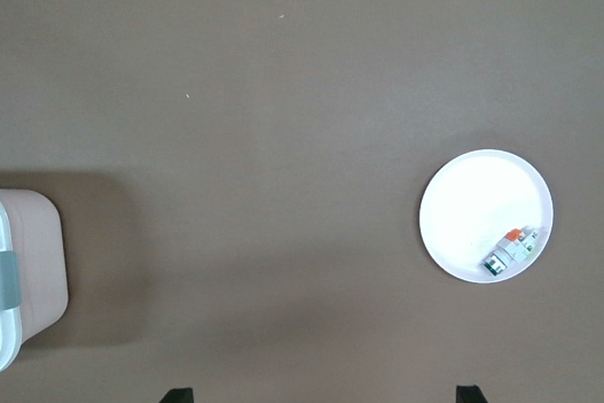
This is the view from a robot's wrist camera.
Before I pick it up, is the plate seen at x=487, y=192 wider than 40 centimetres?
nope
